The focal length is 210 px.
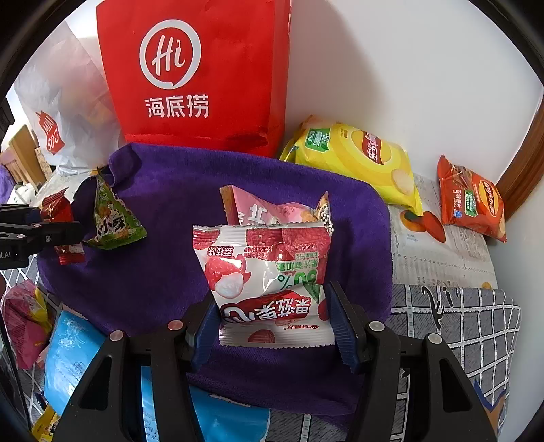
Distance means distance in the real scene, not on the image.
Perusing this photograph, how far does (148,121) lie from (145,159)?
5.5cm

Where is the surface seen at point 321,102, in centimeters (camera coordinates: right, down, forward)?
(6.4, -18.3, 25.2)

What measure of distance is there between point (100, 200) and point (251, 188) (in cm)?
15.9

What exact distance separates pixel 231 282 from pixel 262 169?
0.154 meters

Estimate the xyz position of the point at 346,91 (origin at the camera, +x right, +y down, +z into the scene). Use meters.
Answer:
(0.097, -0.192, 0.230)

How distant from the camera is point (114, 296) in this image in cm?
13.9

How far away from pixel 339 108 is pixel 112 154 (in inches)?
12.91

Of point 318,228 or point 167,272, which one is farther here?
point 167,272

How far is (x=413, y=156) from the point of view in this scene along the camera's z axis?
27.9cm

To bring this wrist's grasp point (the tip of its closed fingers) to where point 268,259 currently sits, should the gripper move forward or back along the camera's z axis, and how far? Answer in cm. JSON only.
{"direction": "back", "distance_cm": 4.4}

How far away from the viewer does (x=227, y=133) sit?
0.202 m

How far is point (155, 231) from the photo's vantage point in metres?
0.186

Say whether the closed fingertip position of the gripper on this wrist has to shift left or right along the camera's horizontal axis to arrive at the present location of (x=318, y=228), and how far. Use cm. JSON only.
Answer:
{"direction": "right", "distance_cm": 1.7}

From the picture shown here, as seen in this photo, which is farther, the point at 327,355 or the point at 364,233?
the point at 364,233

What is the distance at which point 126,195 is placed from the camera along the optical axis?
0.212m

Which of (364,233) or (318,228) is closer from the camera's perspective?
(318,228)

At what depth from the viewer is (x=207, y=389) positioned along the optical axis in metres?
0.085

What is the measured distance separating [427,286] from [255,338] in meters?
0.174

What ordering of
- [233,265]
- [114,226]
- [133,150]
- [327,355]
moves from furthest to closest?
[133,150], [114,226], [327,355], [233,265]

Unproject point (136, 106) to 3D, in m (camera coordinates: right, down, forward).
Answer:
(-0.177, -0.158, 0.185)

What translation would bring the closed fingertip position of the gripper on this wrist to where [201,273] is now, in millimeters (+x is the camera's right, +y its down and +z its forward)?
(-63, -1, 35)

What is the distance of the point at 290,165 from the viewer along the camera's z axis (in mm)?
209

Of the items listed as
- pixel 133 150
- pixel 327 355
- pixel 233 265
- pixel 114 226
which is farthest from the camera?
pixel 133 150

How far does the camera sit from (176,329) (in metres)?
0.069

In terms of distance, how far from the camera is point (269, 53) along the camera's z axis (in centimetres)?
12.7

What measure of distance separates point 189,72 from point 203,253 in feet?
0.602

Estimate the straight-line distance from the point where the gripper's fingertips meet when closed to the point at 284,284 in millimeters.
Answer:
46
